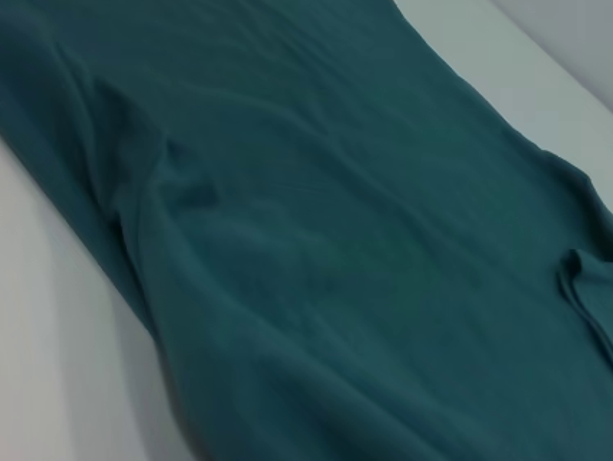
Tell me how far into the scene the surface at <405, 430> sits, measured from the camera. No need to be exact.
29 centimeters
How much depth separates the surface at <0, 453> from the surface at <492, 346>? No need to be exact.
18 centimeters
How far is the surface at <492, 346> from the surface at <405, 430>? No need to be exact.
12 centimeters
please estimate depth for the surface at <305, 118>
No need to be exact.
51 centimeters
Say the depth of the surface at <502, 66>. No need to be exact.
93 centimeters
